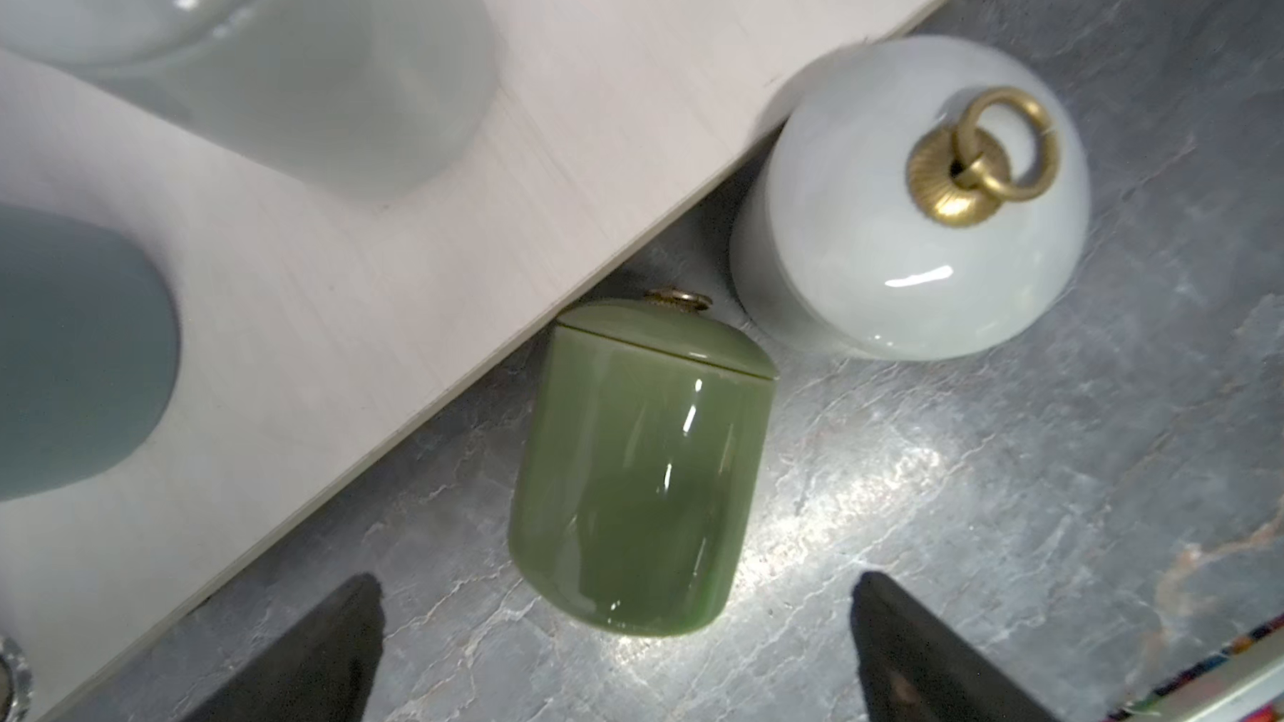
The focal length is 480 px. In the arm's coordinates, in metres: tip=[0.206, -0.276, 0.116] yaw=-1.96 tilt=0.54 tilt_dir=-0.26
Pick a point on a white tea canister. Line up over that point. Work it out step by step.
White tea canister: pixel (910, 227)
Going straight down, the gripper lands at: (613, 557)
Offset right in the picture ≈ 0.068 m
Offset up in the picture ≈ 0.072 m
Picture right, in the arm's axes = (cos(yaw), sin(yaw)) = (cos(-1.96), sin(-1.96)) = (-0.379, -0.925)
Picture up, in the arm's axes = (-sin(yaw), cos(yaw)) = (0.925, -0.379)
Move = offset right * picture right + offset up * picture up = 0.068 * (-0.379, -0.925) + 0.072 * (0.925, -0.379) = (0.041, -0.090) m
New position = tip + move = (0.206, -0.276) + (0.041, -0.090) = (0.247, -0.366) m
Length of the move = sqrt(0.041^2 + (-0.090)^2) = 0.099 m
Lined up already (within 0.02 m)? 0.099 >= 0.02, so no
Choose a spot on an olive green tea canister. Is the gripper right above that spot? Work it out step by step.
Olive green tea canister: pixel (634, 488)
Going straight down, the gripper lands at: (613, 557)
Offset right in the picture ≈ 0.005 m
Offset up in the picture ≈ 0.015 m
Picture right, in the arm's axes = (cos(yaw), sin(yaw)) = (cos(-1.96), sin(-1.96)) = (-0.379, -0.925)
Picture up, in the arm's axes = (-sin(yaw), cos(yaw)) = (0.925, -0.379)
Move = offset right * picture right + offset up * picture up = 0.005 * (-0.379, -0.925) + 0.015 * (0.925, -0.379) = (0.012, -0.010) m
New position = tip + move = (0.206, -0.276) + (0.012, -0.010) = (0.218, -0.286) m
Length of the move = sqrt(0.012^2 + (-0.010)^2) = 0.016 m
Lined up (within 0.02 m)? 0.016 < 0.02, so yes
